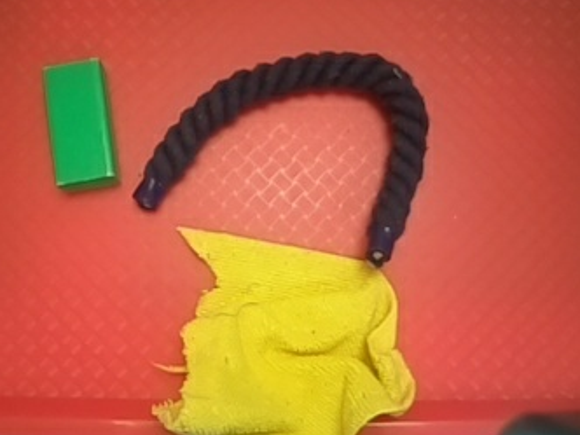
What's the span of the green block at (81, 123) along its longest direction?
Approximately 0.061 m.

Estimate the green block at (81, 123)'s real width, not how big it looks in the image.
It measures about 0.029 m.

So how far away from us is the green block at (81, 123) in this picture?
0.271 m or so.

